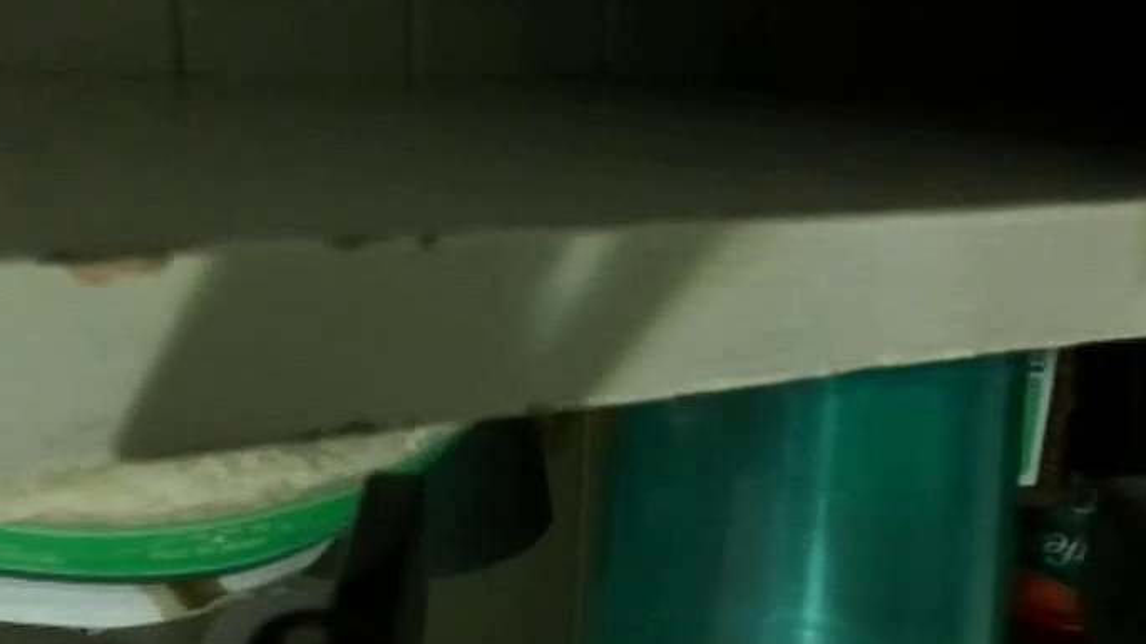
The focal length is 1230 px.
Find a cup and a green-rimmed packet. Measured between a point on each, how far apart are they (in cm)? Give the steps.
Cup: at (803, 582), depth: about 19.4 cm
Green-rimmed packet: at (107, 539), depth: about 17.3 cm
Offset in the image plane: about 10.3 cm
Depth offset = 19.4 - 17.3 = 2.1 cm
Straight-line distance = sqrt(offset in the image plane^2 + depth offset^2) = sqrt(10.3^2 + 2.1^2) = 10.5 cm
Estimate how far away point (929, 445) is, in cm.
19.0
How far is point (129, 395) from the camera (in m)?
0.113
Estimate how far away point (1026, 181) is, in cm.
18.9
